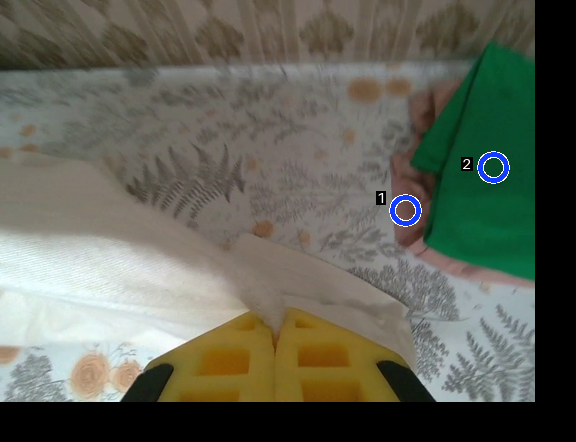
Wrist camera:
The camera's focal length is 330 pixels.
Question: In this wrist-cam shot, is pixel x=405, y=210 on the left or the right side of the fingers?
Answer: Right

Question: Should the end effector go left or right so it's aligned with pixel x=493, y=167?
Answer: Right

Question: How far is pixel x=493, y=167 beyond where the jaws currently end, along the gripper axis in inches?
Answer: 8.0 inches

